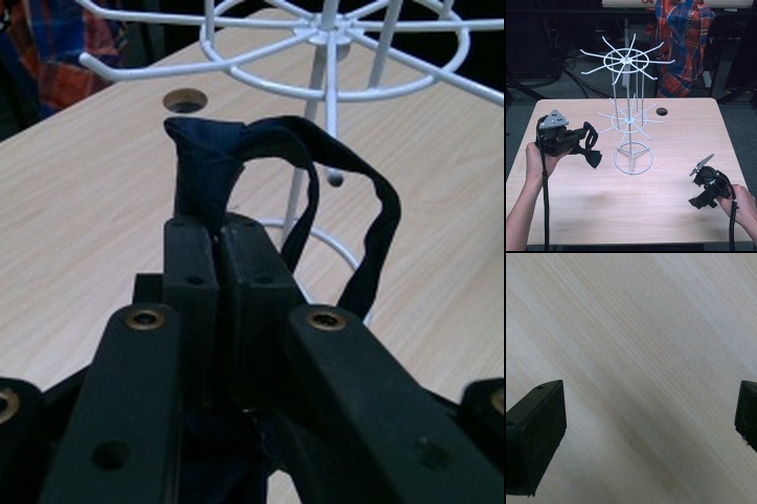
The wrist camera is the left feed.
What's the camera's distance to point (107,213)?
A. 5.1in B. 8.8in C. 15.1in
C.
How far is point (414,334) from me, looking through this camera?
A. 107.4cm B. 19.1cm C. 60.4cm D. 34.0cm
D.
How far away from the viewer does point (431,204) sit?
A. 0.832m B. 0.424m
B.
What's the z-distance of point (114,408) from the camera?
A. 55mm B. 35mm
A.
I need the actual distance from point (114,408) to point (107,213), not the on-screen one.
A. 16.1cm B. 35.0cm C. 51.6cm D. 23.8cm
B.
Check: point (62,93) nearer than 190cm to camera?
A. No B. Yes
B.
